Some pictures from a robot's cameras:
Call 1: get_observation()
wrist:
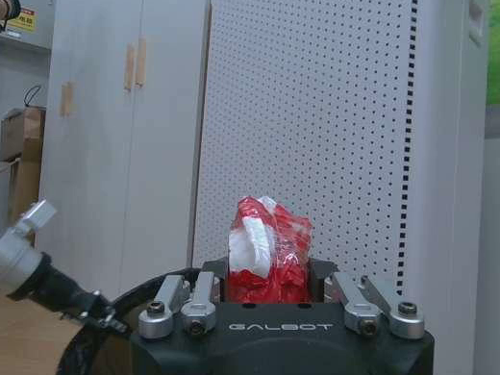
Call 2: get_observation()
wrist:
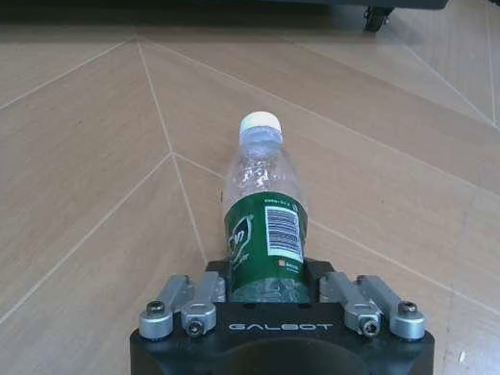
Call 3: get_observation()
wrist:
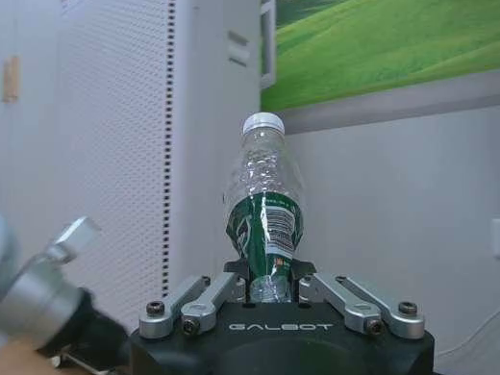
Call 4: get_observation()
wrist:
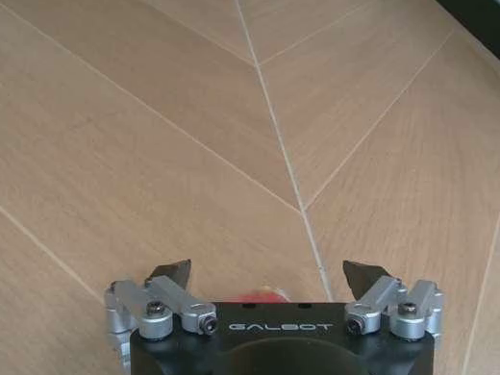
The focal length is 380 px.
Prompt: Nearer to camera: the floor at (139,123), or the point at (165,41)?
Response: The floor at (139,123), I think.

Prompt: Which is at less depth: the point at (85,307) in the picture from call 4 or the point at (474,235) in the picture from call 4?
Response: Should be the point at (85,307) in the picture from call 4.

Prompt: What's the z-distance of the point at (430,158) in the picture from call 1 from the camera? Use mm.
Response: I'd estimate 528 millimetres.

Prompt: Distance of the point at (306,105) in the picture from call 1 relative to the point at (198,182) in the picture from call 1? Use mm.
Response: I'd say 409 millimetres.

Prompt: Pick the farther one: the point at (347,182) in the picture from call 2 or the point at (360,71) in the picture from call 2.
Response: The point at (360,71) in the picture from call 2 is farther.

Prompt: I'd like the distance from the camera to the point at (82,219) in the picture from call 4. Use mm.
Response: 239 millimetres or so.

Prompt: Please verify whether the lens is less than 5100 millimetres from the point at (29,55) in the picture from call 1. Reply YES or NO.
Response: YES

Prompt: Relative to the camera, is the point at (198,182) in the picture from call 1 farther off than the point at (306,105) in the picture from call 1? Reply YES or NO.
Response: YES

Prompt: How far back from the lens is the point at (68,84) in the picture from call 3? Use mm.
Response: Approximately 1058 millimetres.

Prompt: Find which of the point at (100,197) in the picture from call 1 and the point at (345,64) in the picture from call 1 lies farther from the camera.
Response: My answer is the point at (100,197) in the picture from call 1.

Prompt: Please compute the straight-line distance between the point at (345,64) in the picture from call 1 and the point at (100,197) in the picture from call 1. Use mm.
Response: About 1123 millimetres.

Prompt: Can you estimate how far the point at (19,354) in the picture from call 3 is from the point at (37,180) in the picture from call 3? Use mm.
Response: Straight line: 542 millimetres.

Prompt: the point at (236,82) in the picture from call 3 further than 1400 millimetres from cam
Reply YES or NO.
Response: NO

